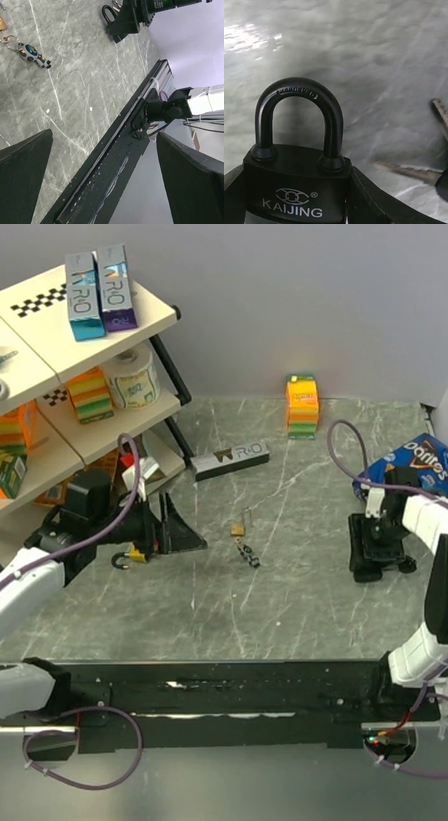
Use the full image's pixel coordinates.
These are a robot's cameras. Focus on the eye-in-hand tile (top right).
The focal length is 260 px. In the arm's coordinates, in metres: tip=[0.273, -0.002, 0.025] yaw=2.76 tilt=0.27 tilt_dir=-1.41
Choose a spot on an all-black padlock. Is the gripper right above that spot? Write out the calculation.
All-black padlock: at (295, 192)
Where the gripper would land: (296, 170)
Error right in the picture ≈ 0.004 m
Error up in the picture ≈ 0.008 m (as if seen from straight overhead; perspective puts the point's pixel below the landing spot)
Picture right, in the arm's axes = (cos(yaw), sin(yaw)) = (cos(2.76), sin(2.76)) = (-0.928, 0.372)
Picture up, in the arm's axes = (-sin(yaw), cos(yaw)) = (-0.372, -0.928)
Move = error right × picture right + error up × picture up = 0.004 × (-0.928, 0.372) + 0.008 × (-0.372, -0.928) = (-0.007, -0.006) m
New position = tip + move = (0.273, -0.002) + (-0.007, -0.006) = (0.266, -0.008) m
Distance to move = √((-0.007)² + (-0.006)²) = 0.009 m
Lined up (within 0.02 m)? 0.009 < 0.02, so yes
